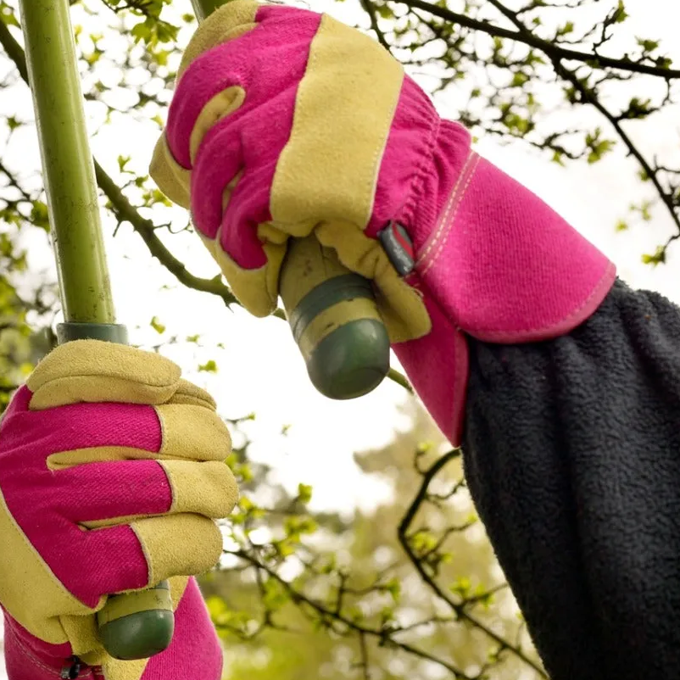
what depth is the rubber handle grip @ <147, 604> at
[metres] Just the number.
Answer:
0.689
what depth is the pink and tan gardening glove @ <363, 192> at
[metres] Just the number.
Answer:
0.645
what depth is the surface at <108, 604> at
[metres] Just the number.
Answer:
0.698
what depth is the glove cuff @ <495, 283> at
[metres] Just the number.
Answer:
0.666
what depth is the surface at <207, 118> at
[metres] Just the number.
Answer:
0.688
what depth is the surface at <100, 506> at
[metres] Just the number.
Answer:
0.697
